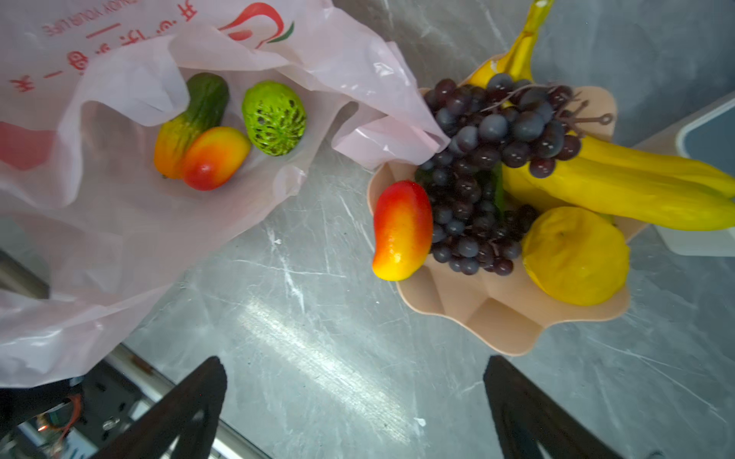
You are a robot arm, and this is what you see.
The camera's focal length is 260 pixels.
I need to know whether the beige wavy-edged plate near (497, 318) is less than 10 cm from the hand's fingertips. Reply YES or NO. NO.
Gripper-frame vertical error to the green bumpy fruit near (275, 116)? Up: 6.2 cm.
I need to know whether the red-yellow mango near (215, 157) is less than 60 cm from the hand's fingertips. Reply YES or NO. YES.
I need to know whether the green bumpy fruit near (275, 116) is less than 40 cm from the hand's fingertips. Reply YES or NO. YES.
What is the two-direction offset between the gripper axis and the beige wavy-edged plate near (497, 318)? Right: 12.9 cm; down: 9.6 cm.
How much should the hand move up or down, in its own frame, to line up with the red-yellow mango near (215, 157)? Up: 2.2 cm.
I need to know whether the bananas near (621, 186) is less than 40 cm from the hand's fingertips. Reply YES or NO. YES.
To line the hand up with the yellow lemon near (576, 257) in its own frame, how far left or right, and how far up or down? Right: 16.7 cm; down: 2.3 cm.
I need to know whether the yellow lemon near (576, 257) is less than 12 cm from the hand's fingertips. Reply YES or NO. NO.
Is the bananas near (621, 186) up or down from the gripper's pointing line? Up.
